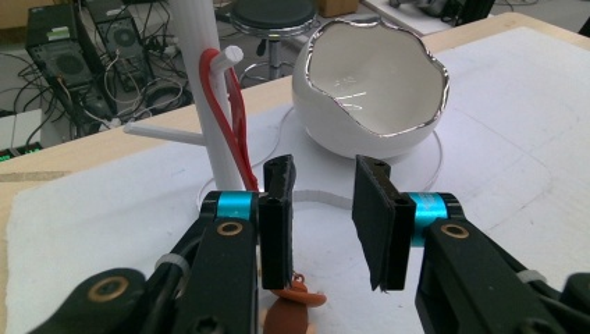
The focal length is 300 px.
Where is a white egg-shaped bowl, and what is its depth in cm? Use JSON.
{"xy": [372, 80], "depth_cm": 31.4}
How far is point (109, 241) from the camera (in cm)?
24.0
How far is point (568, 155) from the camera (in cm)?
32.5
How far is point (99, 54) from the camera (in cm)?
135.7
